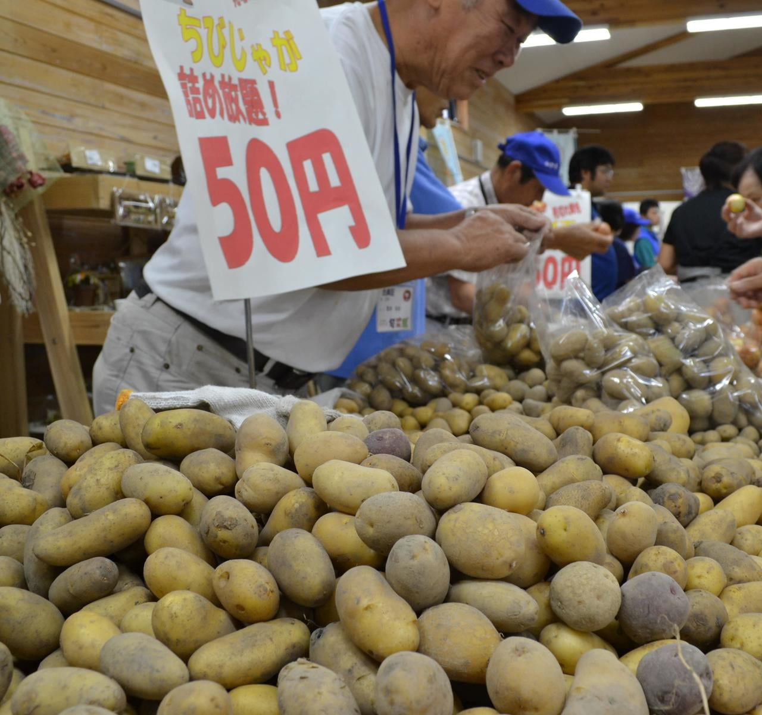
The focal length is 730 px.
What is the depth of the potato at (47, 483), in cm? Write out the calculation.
Edges: (49, 453), (49, 506)
True span ≈ 6.3 cm
Span in the image = 506 − 453 = 53 px
Depth = focal length × true span / span in the image = 730 × 6.3 / 53 = 86.8 cm
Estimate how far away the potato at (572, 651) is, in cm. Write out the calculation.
Edges: (538, 637), (616, 654)
True span ≈ 6.7 cm
Span in the image = √((616 − 538)² + (654 − 637)²) = 80 px
Depth = focal length × true span / span in the image = 730 × 6.7 / 80 = 61.1 cm
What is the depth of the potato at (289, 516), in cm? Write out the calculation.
Edges: (312, 489), (266, 545)
True span ≈ 7.3 cm
Span in the image = √((312 − 266)² + (545 − 489)²) = 72 px
Depth = focal length × true span / span in the image = 730 × 7.3 / 72 = 74.0 cm
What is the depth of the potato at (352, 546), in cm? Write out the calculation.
Edges: (335, 512), (375, 568)
True span ≈ 6.5 cm
Span in the image = √((375 − 335)² + (568 − 512)²) = 69 px
Depth = focal length × true span / span in the image = 730 × 6.5 / 69 = 68.8 cm
